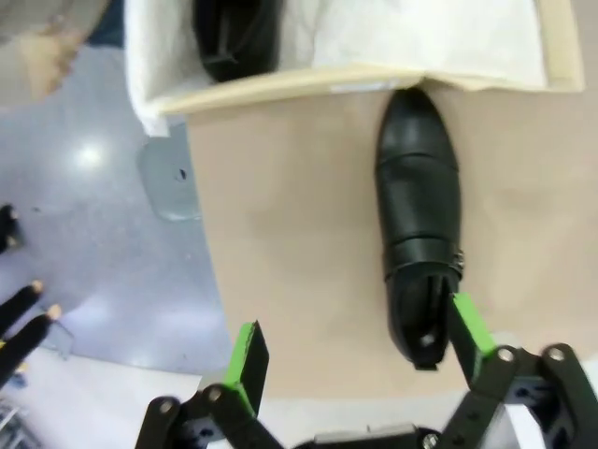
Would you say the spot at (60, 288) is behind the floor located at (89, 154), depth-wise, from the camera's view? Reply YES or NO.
YES
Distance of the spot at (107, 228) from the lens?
Around 1.48 m.
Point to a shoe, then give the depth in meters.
(418, 215), 0.29 m
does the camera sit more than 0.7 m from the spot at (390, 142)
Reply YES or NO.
NO
